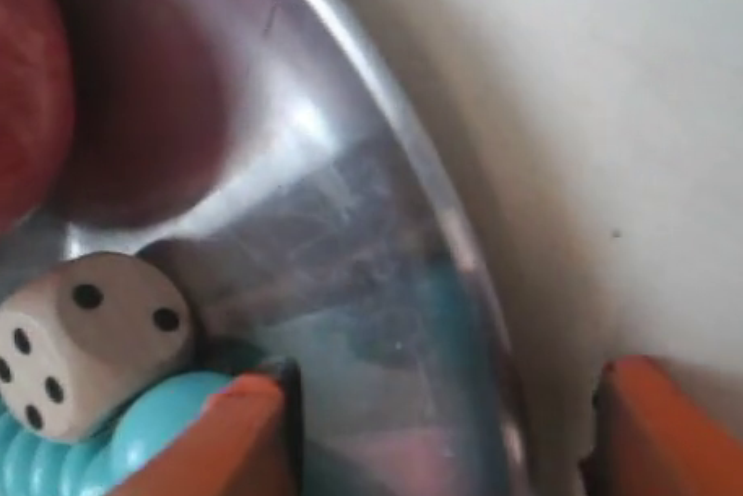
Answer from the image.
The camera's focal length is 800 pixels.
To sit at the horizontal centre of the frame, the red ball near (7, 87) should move right.
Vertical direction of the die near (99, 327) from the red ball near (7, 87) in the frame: down
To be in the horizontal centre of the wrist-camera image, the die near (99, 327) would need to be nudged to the right.
